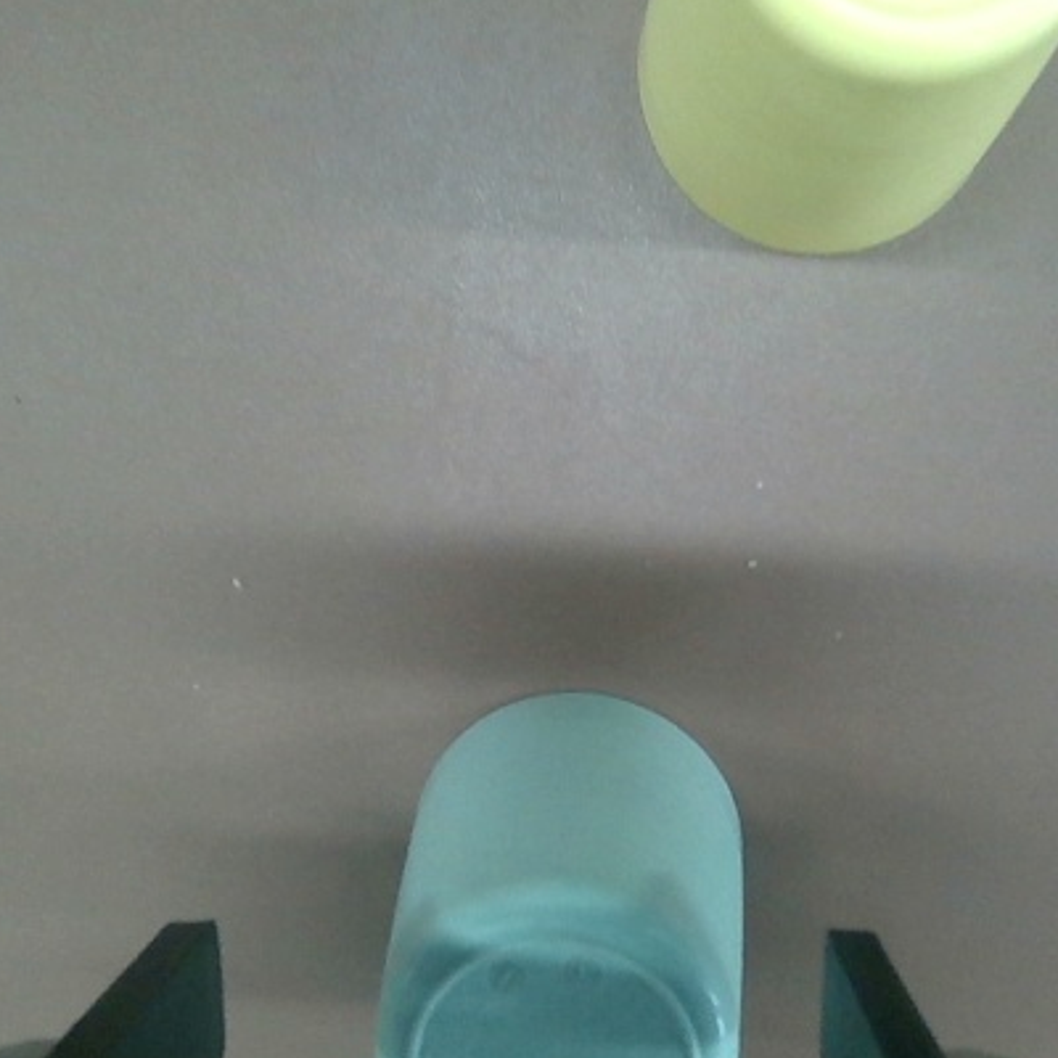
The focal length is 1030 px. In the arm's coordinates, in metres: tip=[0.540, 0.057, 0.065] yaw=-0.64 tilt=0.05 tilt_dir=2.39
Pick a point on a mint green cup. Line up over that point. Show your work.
Mint green cup: pixel (562, 964)
Where the gripper would land: (531, 956)
Gap right in the image ≈ 0.006 m
Gap up in the image ≈ 0.006 m
Image right, in the arm's axes = (cos(yaw), sin(yaw)) = (cos(-0.64), sin(-0.64)) = (0.802, -0.597)
Image up, in the arm's axes = (-sin(yaw), cos(yaw)) = (0.597, 0.802)
Move = gap right × image right + gap up × image up = 0.006 × (0.802, -0.597) + 0.006 × (0.597, 0.802) = (0.008, 0.001) m
Goal = tip + move = (0.540, 0.057) + (0.008, 0.001) = (0.548, 0.058) m
Distance to move = √(0.008² + 0.001²) = 0.008 m
Lined up before moving (within 0.02 m)? 0.008 < 0.02, so yes
